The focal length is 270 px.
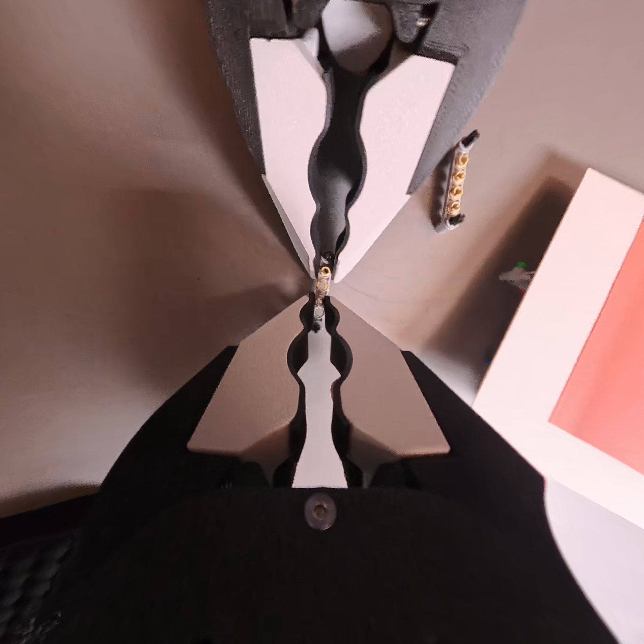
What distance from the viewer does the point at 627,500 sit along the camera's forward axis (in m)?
0.13

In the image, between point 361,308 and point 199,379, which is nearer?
point 199,379

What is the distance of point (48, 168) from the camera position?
16.0 centimetres

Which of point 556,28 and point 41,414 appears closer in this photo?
point 556,28

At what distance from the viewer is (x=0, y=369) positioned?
0.18 meters

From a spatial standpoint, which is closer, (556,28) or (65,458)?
(556,28)

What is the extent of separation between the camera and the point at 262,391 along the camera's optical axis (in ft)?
0.26

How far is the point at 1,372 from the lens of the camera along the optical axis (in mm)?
176

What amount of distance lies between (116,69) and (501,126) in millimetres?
222

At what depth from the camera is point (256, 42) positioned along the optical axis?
85mm

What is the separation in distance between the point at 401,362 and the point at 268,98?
10.2cm

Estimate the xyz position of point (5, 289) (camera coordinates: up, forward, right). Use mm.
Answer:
(20, 169, -198)

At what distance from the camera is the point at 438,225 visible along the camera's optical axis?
6.26 inches

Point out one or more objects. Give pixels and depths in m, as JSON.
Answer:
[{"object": "grey beam", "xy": [322, 282], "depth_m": 0.153}, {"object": "white box", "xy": [543, 313], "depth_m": 0.137}]

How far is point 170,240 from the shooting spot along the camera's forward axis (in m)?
0.17

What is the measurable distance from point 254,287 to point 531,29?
21.1cm

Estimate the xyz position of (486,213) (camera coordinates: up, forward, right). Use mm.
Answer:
(65, 162, 99)

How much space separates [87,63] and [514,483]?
267mm
